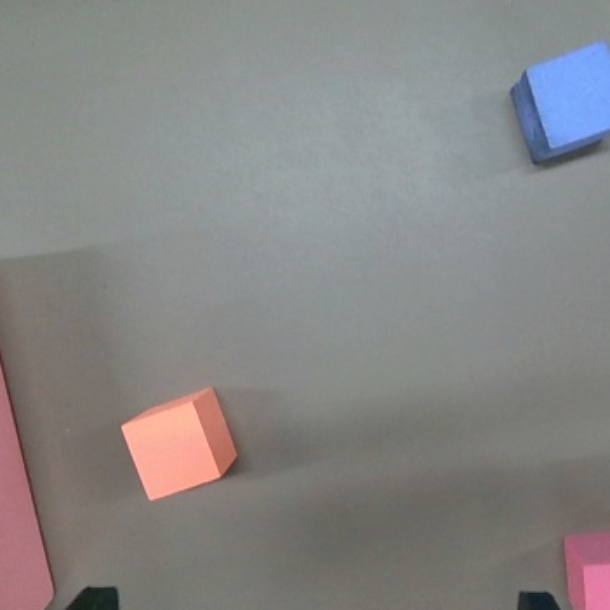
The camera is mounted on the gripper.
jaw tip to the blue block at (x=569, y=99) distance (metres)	0.41
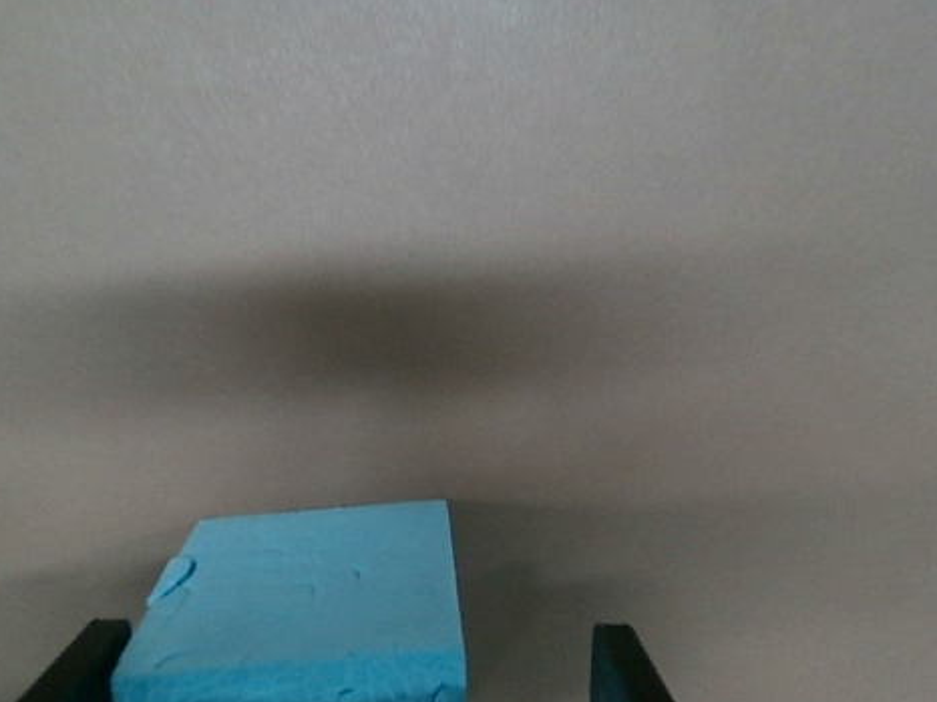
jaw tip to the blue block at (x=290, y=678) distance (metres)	0.04
